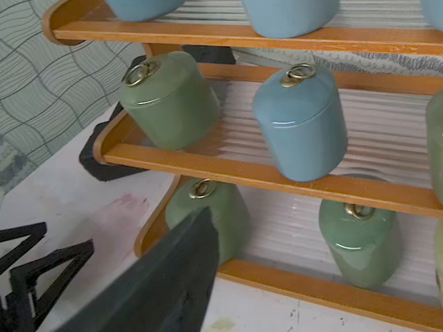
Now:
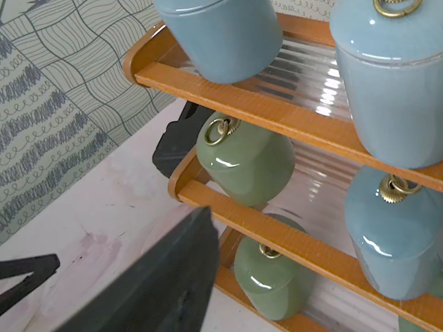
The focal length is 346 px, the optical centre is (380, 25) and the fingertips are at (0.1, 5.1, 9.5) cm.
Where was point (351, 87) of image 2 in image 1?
out of view
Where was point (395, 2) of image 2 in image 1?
out of view
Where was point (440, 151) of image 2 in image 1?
[315, 22]
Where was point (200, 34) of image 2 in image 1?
out of view
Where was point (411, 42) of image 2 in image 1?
out of view
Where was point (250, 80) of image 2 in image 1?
[165, 18]
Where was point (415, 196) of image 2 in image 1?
[310, 80]
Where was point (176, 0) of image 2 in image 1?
out of view
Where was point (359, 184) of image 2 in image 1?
[267, 87]
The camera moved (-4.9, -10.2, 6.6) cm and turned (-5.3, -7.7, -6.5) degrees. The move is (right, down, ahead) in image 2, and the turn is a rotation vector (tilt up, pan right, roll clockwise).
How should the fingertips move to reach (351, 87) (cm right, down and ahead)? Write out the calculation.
Same point in image 1: out of view, so can't triangulate
Depth by eye: about 18.6 cm
Right of the camera: about -1.6 cm
Down from the camera: about 3.1 cm
Offset = (right, down, depth) - fingertips = (-1.6, 3.1, 18.6) - (0.1, 5.1, 9.5) = (-1.7, -2.0, 9.1) cm
Between the fingers? no
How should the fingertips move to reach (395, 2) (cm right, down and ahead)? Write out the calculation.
Same point in image 1: out of view, so can't triangulate
Depth by eye: about 17.2 cm
Right of the camera: about 0.7 cm
Down from the camera: about -1.0 cm
Offset = (right, down, depth) - fingertips = (0.7, -1.0, 17.2) - (0.1, 5.1, 9.5) = (0.6, -6.1, 7.7) cm
Between the fingers? no
